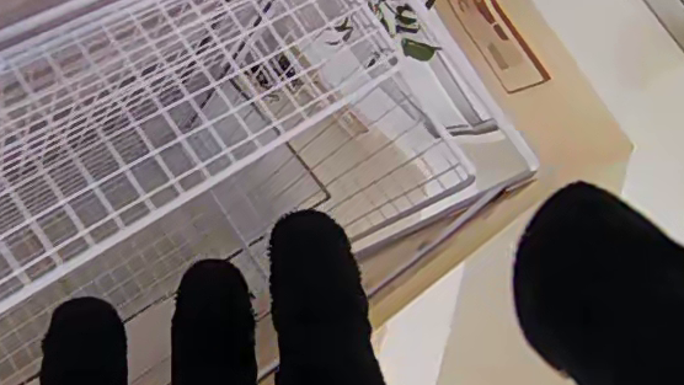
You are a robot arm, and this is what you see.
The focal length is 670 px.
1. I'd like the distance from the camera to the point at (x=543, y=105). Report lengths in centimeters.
Around 78.8 cm.
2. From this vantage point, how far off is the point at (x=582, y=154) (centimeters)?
Its depth is about 78.0 cm.
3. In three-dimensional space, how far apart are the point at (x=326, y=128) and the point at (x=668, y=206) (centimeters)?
Looks like 40.8 cm.
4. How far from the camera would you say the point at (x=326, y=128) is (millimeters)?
Close to 607 mm.
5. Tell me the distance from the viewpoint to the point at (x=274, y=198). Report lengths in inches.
21.6 in from the camera.
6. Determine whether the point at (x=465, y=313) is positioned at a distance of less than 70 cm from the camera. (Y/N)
Y
